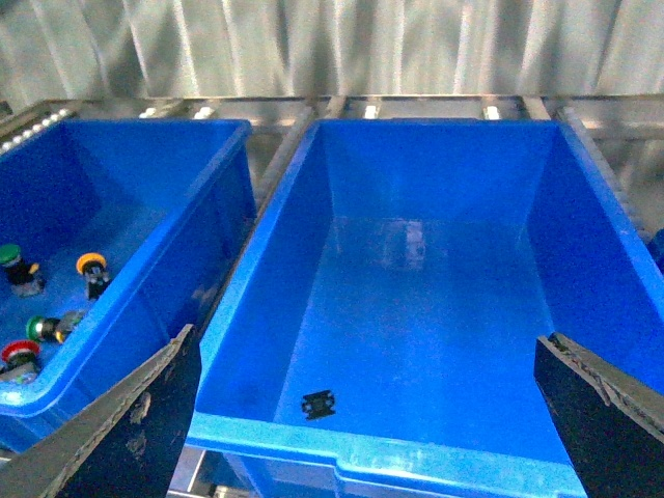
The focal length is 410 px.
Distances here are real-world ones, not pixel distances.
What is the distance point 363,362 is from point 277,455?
0.26 metres

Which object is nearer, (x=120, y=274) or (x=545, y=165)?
(x=120, y=274)

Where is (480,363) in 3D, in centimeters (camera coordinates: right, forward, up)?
(17.7, 49.0, -13.0)

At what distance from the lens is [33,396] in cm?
29.2

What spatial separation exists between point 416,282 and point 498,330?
13.1 cm

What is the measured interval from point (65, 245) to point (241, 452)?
631mm

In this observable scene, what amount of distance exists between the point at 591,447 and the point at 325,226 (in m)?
0.61

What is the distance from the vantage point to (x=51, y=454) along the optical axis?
63mm

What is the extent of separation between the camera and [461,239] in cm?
67.2

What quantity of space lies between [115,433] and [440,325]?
0.51m

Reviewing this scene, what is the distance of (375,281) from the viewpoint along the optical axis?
61.3 cm

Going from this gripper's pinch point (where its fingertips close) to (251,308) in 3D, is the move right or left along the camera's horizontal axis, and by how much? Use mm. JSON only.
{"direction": "left", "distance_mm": 83}

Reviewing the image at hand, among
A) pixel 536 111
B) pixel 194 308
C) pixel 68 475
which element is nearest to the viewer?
pixel 68 475

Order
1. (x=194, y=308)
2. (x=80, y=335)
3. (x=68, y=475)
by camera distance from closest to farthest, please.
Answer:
(x=68, y=475), (x=80, y=335), (x=194, y=308)

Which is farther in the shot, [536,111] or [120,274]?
[536,111]

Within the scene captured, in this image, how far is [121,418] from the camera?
0.233ft

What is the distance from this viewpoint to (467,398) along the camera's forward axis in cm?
45.6

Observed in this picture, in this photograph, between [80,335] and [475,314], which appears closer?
[80,335]

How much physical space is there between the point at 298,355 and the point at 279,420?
0.298 ft

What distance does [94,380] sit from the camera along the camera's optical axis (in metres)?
0.34

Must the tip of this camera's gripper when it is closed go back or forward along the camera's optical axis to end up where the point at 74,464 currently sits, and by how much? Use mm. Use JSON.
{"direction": "back", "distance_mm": 39}

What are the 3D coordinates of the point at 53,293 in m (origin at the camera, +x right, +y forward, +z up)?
(-0.416, 0.610, -0.058)

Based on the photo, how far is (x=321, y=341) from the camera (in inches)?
20.91

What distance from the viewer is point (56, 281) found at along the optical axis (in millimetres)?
632

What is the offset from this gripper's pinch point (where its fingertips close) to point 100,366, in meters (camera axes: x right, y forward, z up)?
(-0.205, 0.248, -0.073)

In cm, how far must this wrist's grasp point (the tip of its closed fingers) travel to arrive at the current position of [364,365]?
41.3

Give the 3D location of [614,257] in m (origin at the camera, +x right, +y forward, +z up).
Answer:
(0.267, 0.387, -0.003)
